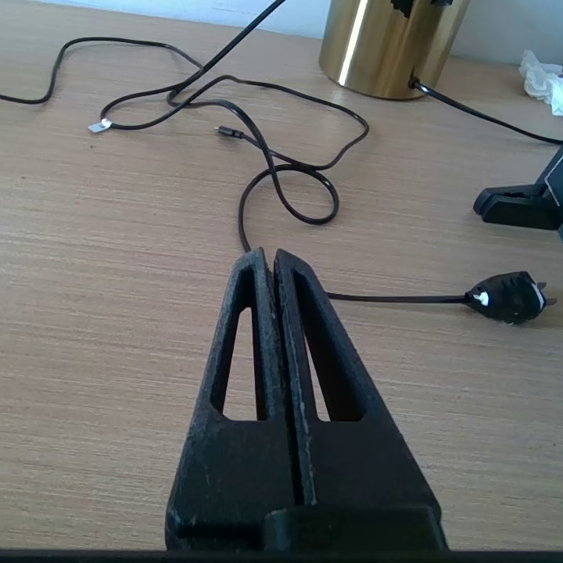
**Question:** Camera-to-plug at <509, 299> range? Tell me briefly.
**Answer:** 327 mm from the camera.

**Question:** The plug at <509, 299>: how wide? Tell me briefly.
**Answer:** My estimate is 46 mm.

